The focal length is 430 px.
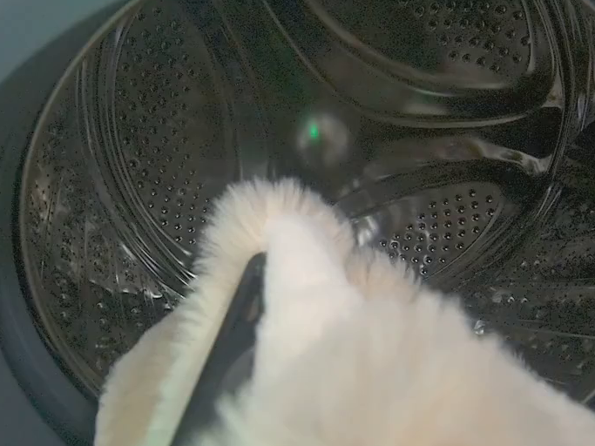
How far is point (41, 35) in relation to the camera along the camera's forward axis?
0.074 meters

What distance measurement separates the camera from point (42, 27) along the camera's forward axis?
0.073 metres

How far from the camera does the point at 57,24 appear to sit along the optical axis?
0.240 feet

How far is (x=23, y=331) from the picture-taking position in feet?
0.550

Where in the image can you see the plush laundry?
(402, 425)

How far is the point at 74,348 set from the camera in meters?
0.201

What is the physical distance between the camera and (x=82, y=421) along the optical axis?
0.659 ft

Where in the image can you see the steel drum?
(437,66)

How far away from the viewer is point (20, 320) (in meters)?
0.167
